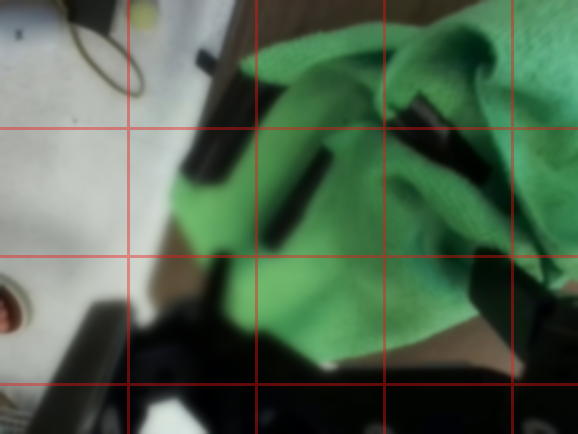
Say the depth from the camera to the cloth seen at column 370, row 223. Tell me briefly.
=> Maybe 0.158 metres.
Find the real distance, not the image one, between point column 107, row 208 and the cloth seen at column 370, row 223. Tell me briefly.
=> It's about 0.940 metres.
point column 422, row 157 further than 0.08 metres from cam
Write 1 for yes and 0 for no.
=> 1
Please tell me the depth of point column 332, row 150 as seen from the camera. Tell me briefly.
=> Depth: 0.156 metres.
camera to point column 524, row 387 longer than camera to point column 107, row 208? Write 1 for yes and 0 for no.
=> 0
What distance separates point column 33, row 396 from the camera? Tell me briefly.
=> It's about 1.288 metres away.
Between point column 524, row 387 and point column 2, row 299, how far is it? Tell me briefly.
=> Close to 0.854 metres.
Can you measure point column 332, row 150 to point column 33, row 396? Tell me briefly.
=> About 1.476 metres apart.
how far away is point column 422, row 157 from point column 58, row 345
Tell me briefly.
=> Just about 1.299 metres.
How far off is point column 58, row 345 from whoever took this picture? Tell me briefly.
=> Looks like 1.191 metres.
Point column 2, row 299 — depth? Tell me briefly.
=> Point column 2, row 299 sits about 0.742 metres away.
